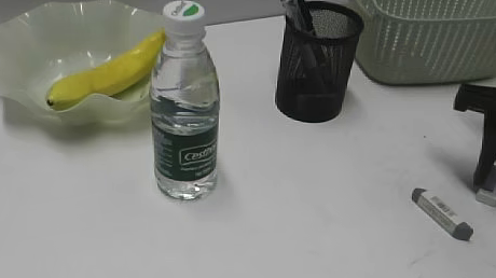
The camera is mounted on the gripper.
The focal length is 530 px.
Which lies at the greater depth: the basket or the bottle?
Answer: the basket
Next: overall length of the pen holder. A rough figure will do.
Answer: approx. 0.12 m
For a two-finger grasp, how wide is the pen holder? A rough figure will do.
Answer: approx. 0.07 m
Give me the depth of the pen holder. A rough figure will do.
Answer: approx. 0.54 m
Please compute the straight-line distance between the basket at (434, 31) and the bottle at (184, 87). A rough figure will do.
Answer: approx. 0.32 m
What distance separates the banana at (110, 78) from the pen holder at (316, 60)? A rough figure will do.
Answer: approx. 0.22 m
